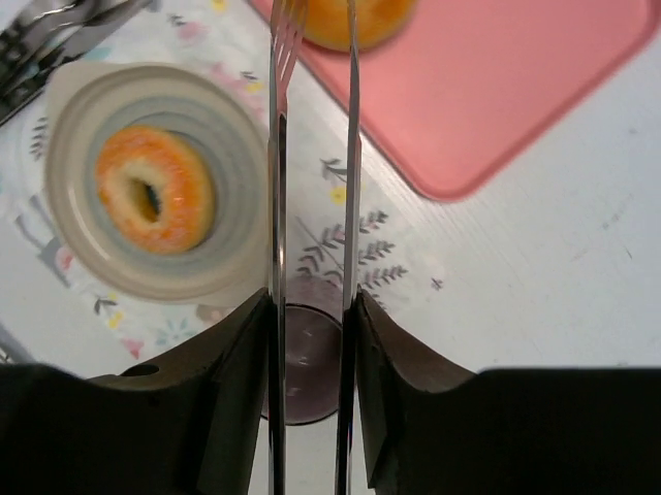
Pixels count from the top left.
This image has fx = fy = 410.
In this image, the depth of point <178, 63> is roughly 312 mm.
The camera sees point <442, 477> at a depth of 47 mm.
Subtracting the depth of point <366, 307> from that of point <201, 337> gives -25 mm.
